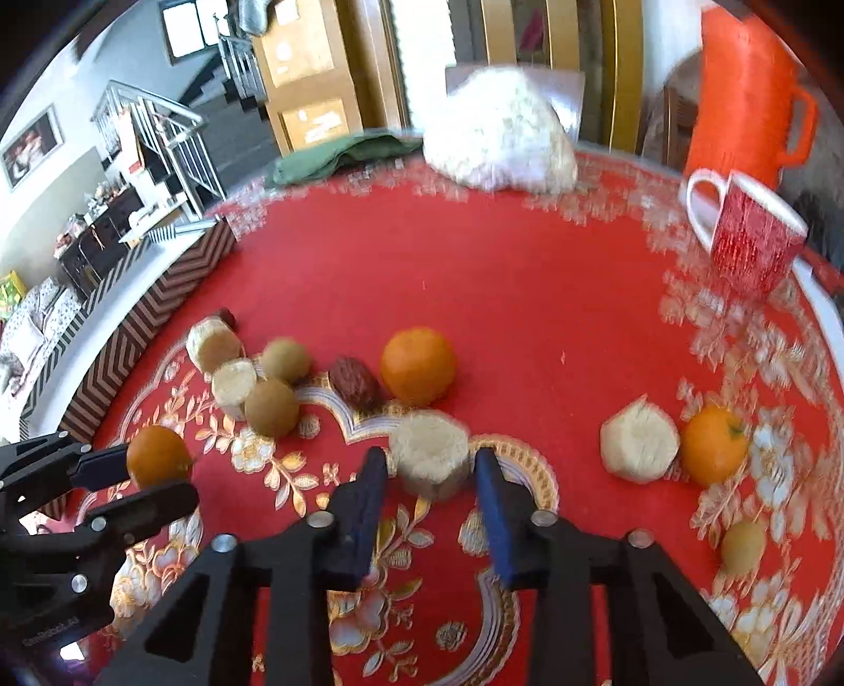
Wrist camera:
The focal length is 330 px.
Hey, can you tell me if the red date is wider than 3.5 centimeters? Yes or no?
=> no
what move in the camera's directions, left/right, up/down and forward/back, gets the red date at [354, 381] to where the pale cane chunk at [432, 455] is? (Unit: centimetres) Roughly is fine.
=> 3 centimeters to the right; 3 centimeters down; 3 centimeters back
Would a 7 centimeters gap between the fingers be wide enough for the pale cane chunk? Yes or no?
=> yes
